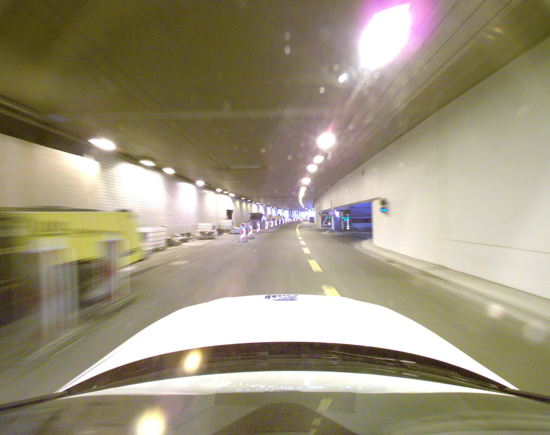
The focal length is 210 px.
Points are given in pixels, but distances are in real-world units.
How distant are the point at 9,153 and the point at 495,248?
11960 millimetres

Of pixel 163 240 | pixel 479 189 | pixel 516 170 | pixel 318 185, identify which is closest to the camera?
pixel 516 170

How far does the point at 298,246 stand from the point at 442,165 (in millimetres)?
6825

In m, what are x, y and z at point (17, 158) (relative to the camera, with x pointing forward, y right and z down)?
(5.60, -7.12, -1.55)

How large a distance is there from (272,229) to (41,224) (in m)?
23.7

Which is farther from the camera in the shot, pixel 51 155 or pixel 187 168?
pixel 187 168

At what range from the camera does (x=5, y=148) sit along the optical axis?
212 inches

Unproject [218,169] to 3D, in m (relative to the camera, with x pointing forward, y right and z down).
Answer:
(12.53, -3.65, -2.79)

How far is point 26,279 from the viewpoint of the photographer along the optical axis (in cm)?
274

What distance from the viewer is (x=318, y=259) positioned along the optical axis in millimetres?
7548

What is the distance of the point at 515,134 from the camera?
12.8 ft

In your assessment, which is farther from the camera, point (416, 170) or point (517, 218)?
point (416, 170)

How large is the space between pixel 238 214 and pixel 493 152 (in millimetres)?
26963

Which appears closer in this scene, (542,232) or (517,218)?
(542,232)

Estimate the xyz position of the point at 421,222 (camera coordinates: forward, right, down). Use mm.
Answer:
(6604, 4595, 205)

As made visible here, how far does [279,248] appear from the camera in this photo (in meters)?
10.3

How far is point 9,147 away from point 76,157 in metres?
1.83

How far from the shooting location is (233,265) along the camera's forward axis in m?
6.75

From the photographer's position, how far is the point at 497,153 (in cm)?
421

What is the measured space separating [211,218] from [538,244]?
19643 millimetres

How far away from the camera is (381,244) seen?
9.45 m

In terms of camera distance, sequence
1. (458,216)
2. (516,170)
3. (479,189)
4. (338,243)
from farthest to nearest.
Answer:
(338,243) > (458,216) > (479,189) > (516,170)

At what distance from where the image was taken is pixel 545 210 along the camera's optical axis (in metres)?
3.48
